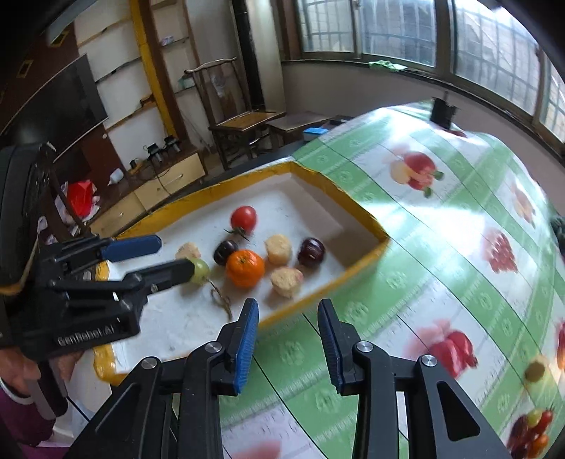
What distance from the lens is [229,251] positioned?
21.2cm

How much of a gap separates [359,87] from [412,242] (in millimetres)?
1474

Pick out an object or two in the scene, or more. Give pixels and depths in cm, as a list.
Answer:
- red tomato [244,218]: 23.3 cm
- green fruit [200,270]: 20.6 cm
- green fruit-print tablecloth [441,247]: 21.3 cm

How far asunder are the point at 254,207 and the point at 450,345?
0.278m

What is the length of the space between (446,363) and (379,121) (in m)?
0.395

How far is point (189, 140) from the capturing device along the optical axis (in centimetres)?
162.7

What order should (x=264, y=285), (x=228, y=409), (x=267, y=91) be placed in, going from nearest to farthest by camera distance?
(x=228, y=409) → (x=264, y=285) → (x=267, y=91)

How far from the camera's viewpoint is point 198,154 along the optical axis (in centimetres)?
147.9

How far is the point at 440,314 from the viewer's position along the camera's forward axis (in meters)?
0.168

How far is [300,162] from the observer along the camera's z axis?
0.324 metres

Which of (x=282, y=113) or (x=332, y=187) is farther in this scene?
(x=282, y=113)

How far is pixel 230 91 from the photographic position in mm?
1330

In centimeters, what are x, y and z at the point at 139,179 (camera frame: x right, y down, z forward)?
(-113.2, -55.7, 136.7)

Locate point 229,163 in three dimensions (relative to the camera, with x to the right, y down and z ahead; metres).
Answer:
(-0.459, -0.732, 1.681)

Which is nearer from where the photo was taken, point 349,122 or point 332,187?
point 332,187

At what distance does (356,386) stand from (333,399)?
10.4 centimetres

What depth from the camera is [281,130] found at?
115.9 centimetres

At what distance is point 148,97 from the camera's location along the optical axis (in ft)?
3.875
